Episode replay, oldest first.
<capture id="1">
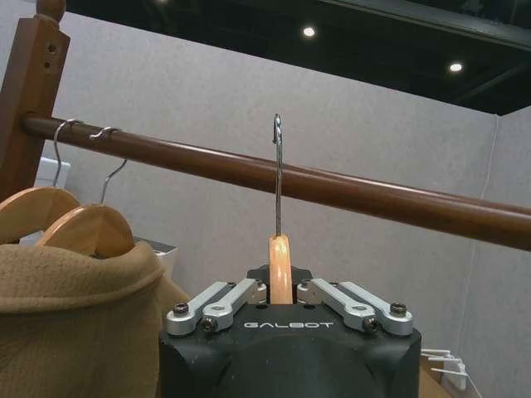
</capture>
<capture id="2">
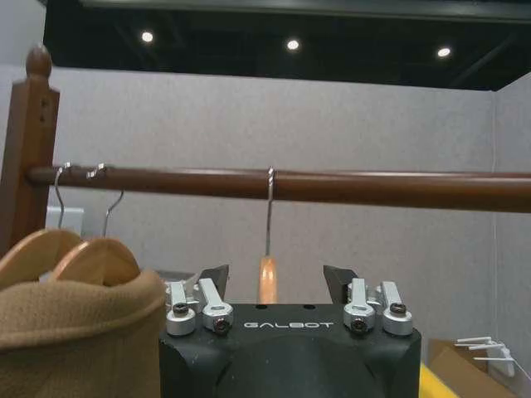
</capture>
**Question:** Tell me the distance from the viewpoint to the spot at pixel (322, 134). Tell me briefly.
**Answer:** About 82.1 cm.

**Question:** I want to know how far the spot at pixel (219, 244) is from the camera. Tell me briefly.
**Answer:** Depth: 79.4 cm.

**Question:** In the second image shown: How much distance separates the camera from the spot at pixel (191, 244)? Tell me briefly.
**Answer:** Around 80.1 cm.

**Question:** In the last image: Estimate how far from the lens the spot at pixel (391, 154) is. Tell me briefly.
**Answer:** The depth is 81.0 cm.

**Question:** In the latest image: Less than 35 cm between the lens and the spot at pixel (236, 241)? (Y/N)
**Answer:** N

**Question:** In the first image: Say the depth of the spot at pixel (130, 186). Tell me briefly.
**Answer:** 78.6 cm or so.

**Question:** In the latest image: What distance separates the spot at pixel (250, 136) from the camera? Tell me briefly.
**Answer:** 82.5 cm from the camera.

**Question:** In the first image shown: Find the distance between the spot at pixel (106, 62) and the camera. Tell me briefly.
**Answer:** The depth is 80.5 cm.

